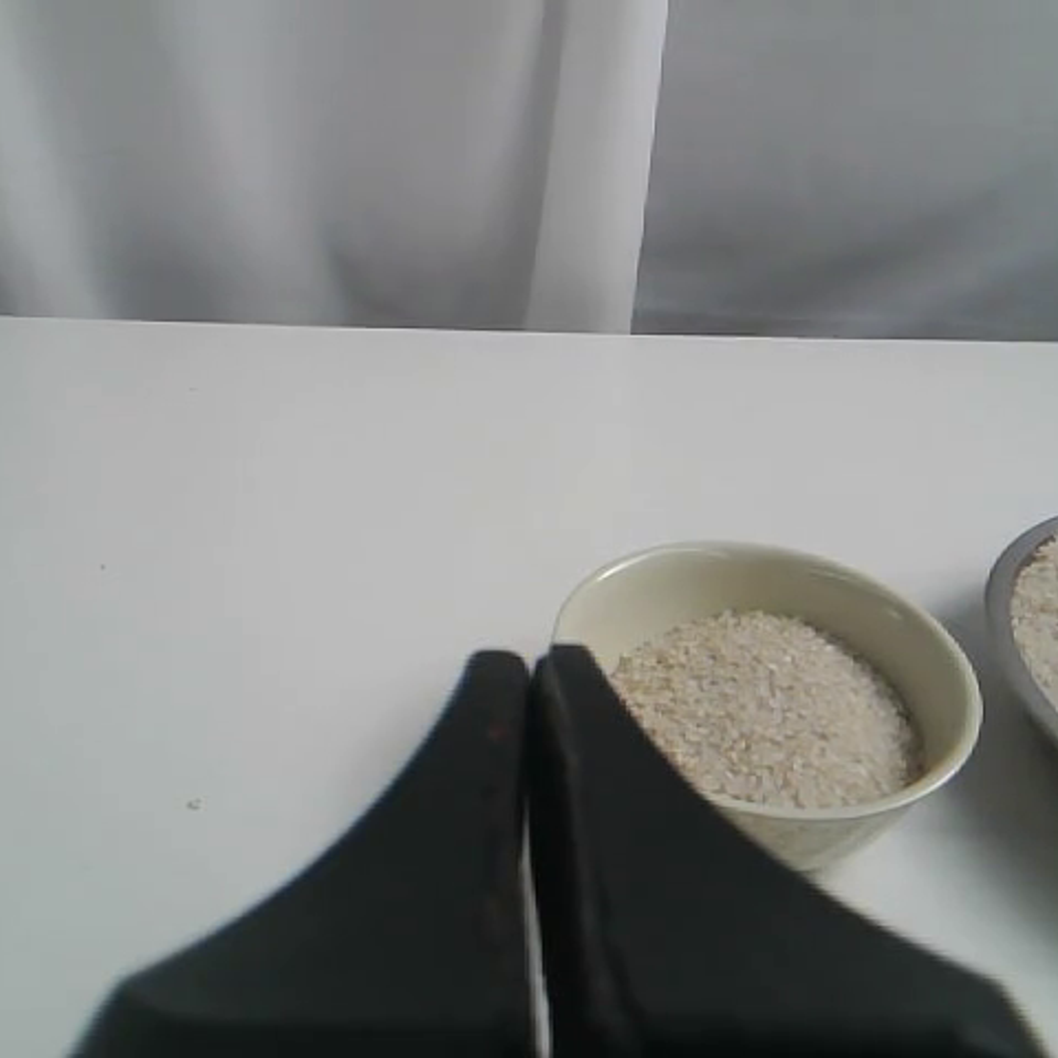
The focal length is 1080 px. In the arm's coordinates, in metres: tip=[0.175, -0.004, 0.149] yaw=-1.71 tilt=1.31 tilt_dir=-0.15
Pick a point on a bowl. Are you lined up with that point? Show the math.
Bowl: at (933, 660)
Going straight down, the gripper lands: below the picture
Error right in the picture ≈ 0.136 m
Error up in the picture ≈ 0.169 m
Picture right, in the arm's axes = (cos(yaw), sin(yaw)) = (cos(-1.71), sin(-1.71)) = (-0.139, -0.990)
Picture up, in the arm's axes = (-sin(yaw), cos(yaw)) = (0.990, -0.139)
Move = error right * picture right + error up * picture up = 0.136 * (-0.139, -0.990) + 0.169 * (0.990, -0.139) = (0.148, -0.158) m
Target = tip + move = (0.175, -0.004) + (0.148, -0.158) = (0.323, -0.162) m
Distance to move = sqrt(0.148^2 + (-0.158)^2) = 0.216 m
Lined up (within 0.02 m)? 0.216 >= 0.02, so no
